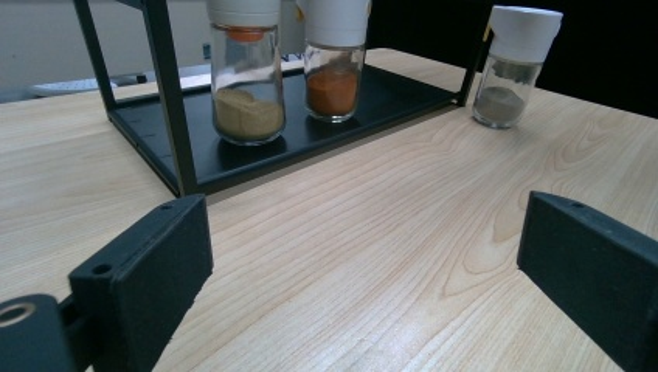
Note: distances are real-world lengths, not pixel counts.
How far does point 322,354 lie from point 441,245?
11.6cm

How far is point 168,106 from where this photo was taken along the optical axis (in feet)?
0.654

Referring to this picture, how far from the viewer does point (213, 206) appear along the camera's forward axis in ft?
0.843

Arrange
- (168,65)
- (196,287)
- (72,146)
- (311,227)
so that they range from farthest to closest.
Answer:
(72,146)
(311,227)
(168,65)
(196,287)

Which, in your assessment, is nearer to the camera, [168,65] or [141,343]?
[141,343]

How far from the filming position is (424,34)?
3.752 ft

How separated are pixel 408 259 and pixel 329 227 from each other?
0.197 ft

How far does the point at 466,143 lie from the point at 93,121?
41.6 cm

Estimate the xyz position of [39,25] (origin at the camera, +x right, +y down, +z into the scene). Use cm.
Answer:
(-100.0, -55.6, 115.9)

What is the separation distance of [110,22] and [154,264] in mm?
1618

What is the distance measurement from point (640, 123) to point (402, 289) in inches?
20.10

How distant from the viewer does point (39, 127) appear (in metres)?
0.349

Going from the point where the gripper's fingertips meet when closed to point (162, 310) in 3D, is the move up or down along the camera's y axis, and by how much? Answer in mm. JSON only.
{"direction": "down", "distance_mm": 20}

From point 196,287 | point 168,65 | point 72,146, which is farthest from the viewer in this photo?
point 72,146

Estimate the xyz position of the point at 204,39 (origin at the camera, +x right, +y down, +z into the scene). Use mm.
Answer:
(-571, -676, 1545)

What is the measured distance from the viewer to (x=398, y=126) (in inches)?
16.08

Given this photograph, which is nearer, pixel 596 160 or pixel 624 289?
pixel 624 289

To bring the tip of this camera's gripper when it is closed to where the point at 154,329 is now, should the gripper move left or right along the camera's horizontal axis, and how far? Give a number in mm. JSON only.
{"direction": "left", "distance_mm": 46}

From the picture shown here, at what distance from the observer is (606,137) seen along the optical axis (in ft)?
1.385

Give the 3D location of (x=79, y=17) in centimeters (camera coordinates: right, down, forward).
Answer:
(-23.5, -16.0, 31.6)

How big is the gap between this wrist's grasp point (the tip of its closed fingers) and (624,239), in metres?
0.067

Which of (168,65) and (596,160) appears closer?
(168,65)

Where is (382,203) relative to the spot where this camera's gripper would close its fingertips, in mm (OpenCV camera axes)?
(34, 8, 160)

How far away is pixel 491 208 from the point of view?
27.7cm

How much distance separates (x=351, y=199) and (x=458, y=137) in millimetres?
191

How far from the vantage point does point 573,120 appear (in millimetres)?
464

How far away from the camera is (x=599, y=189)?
313 millimetres
